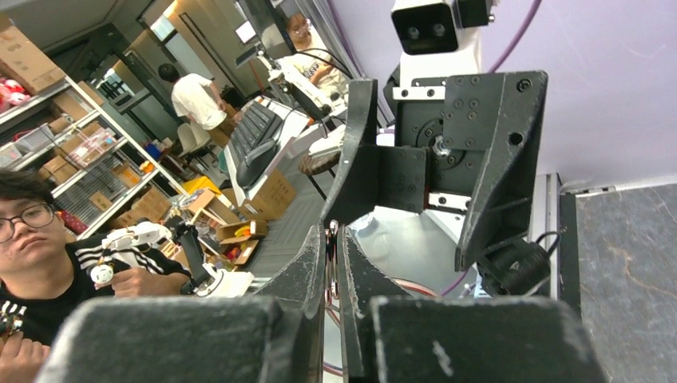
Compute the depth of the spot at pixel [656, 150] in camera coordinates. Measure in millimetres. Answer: 595
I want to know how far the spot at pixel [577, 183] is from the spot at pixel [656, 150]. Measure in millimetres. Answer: 127
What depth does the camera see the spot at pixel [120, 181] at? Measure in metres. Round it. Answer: 3.16
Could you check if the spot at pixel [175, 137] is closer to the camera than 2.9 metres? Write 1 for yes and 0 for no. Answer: 0
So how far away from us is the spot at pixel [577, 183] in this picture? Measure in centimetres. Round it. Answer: 67
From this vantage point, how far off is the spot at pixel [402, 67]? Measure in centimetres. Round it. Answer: 26
